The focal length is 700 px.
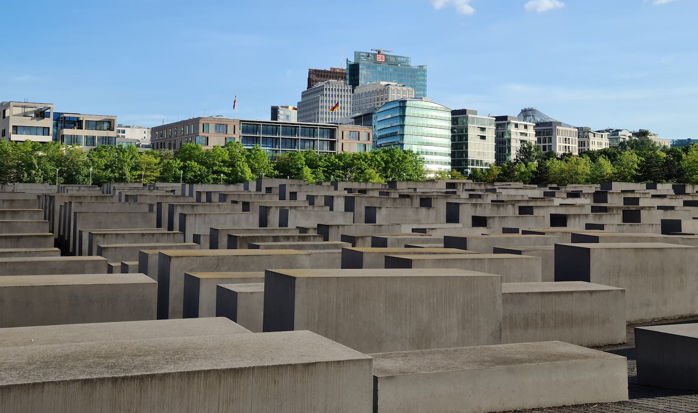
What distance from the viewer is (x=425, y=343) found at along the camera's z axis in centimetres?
1071

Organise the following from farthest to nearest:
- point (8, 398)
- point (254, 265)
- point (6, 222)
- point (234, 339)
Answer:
1. point (6, 222)
2. point (254, 265)
3. point (234, 339)
4. point (8, 398)

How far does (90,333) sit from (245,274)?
5.38 m

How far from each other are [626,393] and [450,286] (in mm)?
3066

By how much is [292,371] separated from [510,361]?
3.10 metres

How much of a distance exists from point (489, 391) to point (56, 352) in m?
4.54

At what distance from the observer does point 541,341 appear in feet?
38.1

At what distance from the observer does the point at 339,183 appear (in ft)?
171

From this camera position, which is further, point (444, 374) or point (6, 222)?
point (6, 222)

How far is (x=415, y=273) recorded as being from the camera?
10992 millimetres

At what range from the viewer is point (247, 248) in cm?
1910

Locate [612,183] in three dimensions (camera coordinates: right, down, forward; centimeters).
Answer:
(1957, -173, 5195)

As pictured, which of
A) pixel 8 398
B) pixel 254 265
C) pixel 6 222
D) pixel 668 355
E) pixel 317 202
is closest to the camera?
pixel 8 398

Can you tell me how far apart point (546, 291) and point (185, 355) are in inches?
308

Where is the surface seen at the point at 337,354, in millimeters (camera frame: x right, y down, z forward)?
(-115, 1412, 6654)

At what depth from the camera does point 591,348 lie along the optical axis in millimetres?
12839

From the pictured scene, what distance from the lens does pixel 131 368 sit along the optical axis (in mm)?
5807

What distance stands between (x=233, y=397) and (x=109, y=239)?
1629 centimetres

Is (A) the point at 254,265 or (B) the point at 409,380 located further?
(A) the point at 254,265

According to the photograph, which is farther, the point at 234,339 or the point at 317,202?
the point at 317,202

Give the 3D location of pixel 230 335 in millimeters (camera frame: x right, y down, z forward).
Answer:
(-1270, 1381, 7453)

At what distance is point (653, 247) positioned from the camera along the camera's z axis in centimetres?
1558

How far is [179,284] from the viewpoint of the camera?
1457 cm
